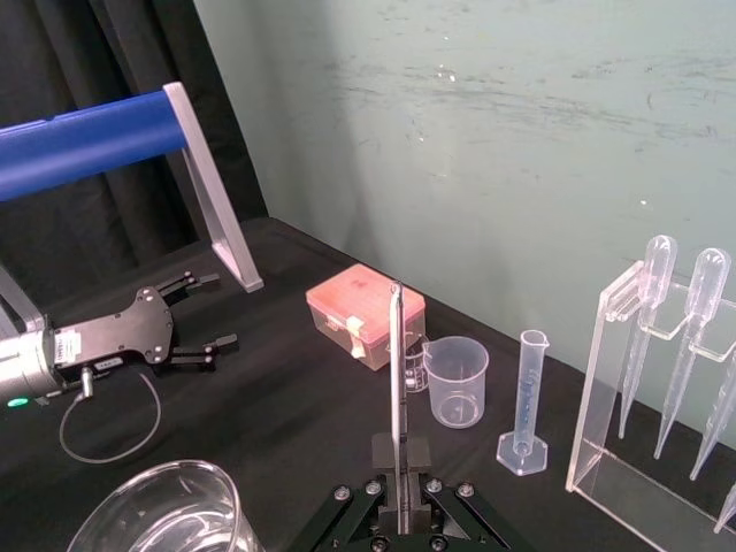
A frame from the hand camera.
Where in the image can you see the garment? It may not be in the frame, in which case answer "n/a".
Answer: n/a
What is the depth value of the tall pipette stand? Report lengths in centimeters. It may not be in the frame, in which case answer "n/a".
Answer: 29.3 cm.
